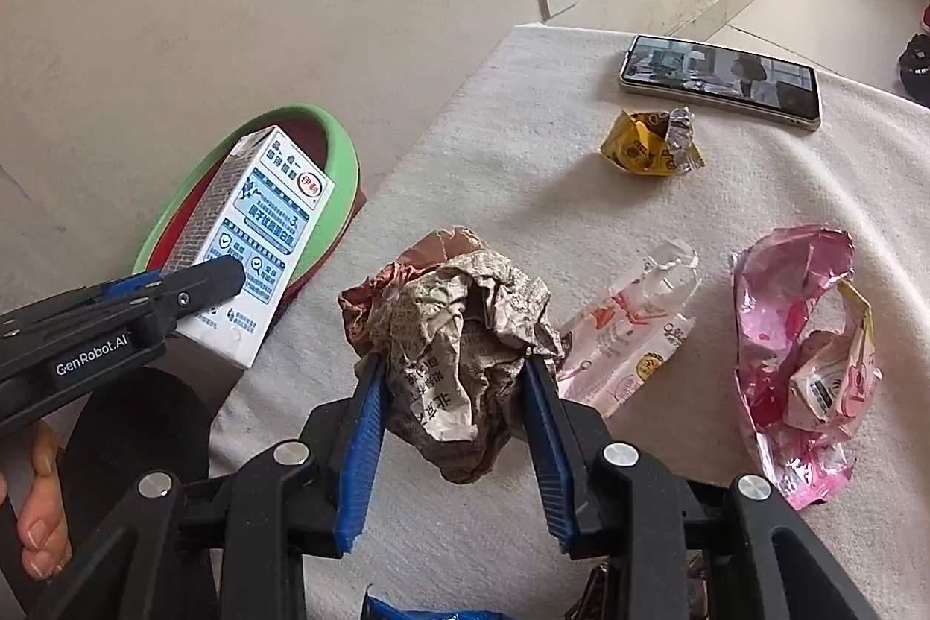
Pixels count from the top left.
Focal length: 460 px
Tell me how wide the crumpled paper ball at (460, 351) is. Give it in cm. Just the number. 5.0
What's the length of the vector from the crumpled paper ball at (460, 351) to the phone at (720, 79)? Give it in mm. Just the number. 310
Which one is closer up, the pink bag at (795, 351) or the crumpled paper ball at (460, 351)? crumpled paper ball
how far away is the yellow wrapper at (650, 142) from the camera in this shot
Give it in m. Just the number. 0.251
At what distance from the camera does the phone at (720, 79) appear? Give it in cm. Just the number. 28.3
